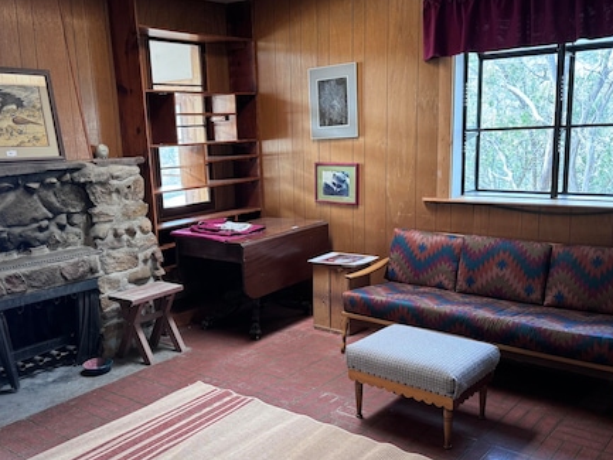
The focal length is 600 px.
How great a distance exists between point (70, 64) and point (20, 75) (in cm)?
39

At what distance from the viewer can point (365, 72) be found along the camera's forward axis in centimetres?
454

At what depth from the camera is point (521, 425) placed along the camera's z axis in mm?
3067

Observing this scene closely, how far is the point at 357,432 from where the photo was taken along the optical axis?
118 inches

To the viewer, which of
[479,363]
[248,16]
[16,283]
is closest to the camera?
[479,363]

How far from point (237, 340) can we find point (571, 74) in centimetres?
282

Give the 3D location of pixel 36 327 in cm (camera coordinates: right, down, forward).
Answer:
(-180, 65, 385)

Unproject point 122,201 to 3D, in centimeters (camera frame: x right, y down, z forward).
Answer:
(-127, -20, 406)

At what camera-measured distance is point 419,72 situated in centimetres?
428

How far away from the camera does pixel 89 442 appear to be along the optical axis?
2.88 meters

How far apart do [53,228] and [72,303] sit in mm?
522

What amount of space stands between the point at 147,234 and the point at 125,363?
922 mm

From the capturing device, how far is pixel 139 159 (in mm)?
4180

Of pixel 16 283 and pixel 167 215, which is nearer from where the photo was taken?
pixel 16 283

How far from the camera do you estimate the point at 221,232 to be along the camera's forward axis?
444 centimetres

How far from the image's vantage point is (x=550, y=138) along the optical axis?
13.1 feet

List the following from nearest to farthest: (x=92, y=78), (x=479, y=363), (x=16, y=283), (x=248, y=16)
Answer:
(x=479, y=363) < (x=16, y=283) < (x=92, y=78) < (x=248, y=16)

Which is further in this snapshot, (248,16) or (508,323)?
(248,16)

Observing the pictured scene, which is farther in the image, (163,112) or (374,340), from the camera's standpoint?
(163,112)

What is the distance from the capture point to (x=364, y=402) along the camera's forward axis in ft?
10.9

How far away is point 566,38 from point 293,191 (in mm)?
2310

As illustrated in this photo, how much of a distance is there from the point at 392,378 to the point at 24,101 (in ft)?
9.01

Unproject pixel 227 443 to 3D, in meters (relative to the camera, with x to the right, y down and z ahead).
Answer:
(-0.39, 1.04, 2.87)
